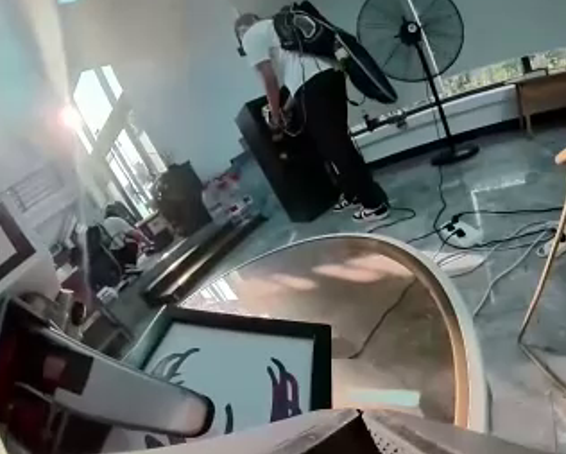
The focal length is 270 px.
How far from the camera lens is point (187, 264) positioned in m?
2.921

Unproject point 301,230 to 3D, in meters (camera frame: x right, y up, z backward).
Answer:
(0.150, -0.027, -2.246)

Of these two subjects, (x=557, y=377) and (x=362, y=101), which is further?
(x=362, y=101)

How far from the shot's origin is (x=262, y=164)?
2.458 metres

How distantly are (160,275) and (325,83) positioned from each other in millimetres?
2449

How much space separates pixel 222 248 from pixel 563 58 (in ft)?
12.452

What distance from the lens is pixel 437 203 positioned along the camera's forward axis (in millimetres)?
1348

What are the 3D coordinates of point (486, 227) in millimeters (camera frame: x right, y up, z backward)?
(818, 29, -911)

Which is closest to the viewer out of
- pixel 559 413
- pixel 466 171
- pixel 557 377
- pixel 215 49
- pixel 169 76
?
pixel 559 413

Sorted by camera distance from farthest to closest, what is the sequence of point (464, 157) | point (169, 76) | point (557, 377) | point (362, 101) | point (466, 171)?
point (169, 76)
point (362, 101)
point (464, 157)
point (466, 171)
point (557, 377)

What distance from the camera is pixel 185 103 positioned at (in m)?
3.930

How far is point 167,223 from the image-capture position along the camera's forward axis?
181.14 inches

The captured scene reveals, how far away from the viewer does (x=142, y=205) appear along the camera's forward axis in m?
6.050

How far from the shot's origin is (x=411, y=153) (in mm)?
2595

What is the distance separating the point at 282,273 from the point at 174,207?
12.226 feet

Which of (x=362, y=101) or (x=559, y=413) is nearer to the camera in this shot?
(x=559, y=413)

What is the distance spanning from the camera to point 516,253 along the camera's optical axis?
2.253 feet

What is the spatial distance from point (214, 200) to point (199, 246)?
0.670 metres

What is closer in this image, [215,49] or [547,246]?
[547,246]

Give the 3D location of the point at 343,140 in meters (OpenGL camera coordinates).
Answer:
(0.322, 0.495, -1.517)

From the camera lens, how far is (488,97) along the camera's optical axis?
1.913 metres

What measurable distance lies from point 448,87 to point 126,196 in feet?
21.387

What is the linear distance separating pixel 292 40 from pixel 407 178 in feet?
4.309
